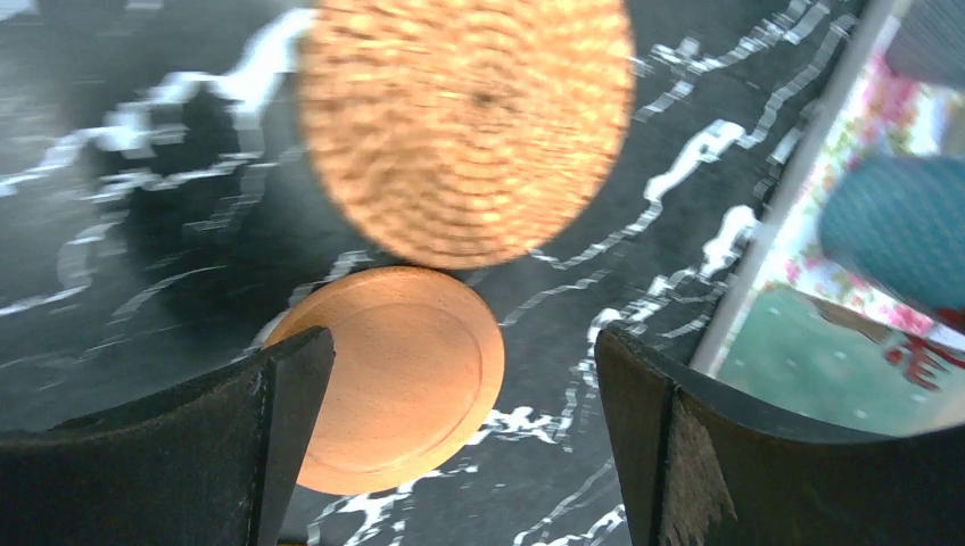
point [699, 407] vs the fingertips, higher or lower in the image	lower
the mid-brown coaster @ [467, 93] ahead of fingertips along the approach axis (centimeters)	5.2
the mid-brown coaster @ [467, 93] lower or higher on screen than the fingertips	higher
